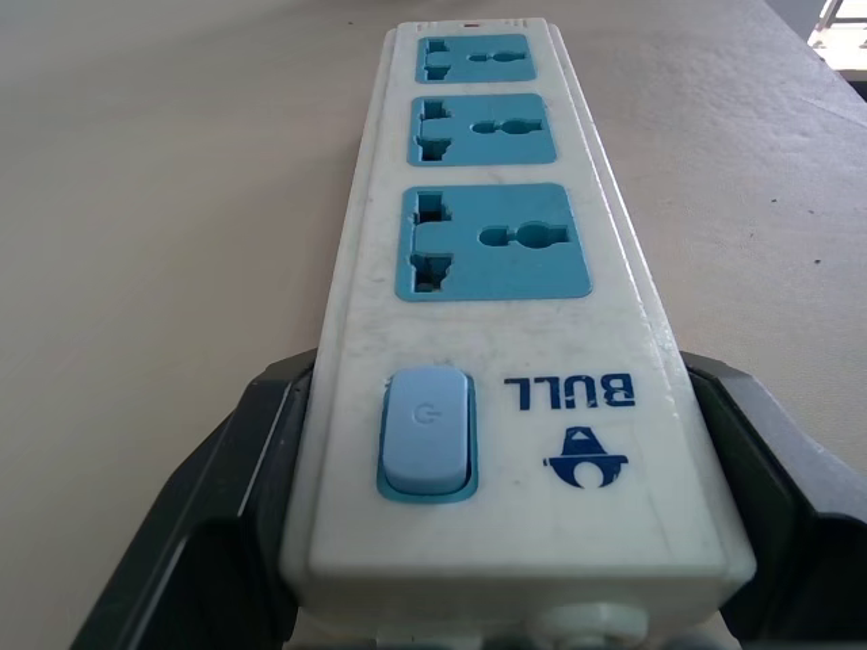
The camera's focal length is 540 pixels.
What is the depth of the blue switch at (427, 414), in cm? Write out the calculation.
Physical size ≈ 1.8 cm
Opposite edges: (427, 364), (427, 501)
Apparent size = 501 − 364 = 137 px
Depth = focal length × physical size / apparent size = 540 × 1.8 / 137 = 7.1 cm
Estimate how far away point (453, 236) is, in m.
0.097
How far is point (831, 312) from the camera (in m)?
0.131
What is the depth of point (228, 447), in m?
0.067
